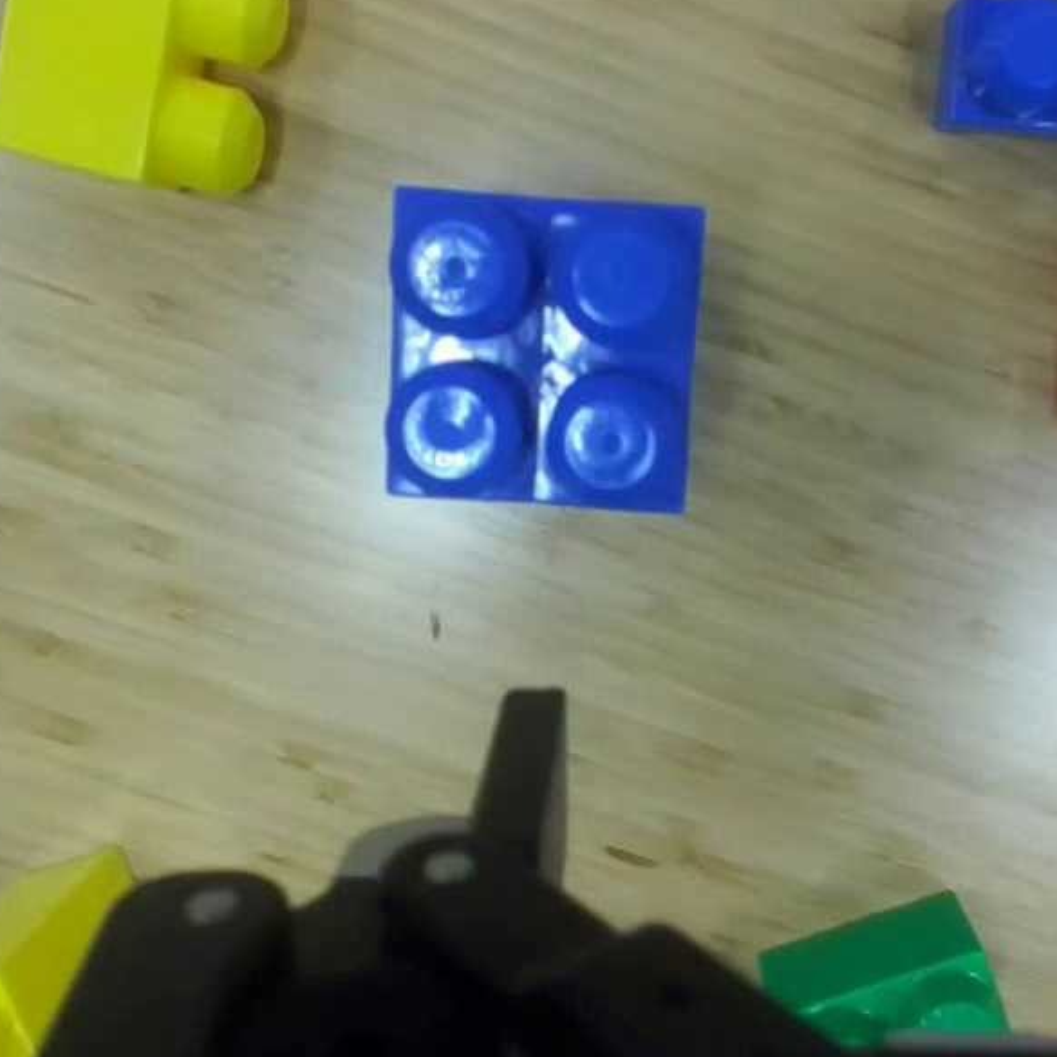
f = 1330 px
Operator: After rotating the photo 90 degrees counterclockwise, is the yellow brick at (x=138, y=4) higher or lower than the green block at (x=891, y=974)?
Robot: lower
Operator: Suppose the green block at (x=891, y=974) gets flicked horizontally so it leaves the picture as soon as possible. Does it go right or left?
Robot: right
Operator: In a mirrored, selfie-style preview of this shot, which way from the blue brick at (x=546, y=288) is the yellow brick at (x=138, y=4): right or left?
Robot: right
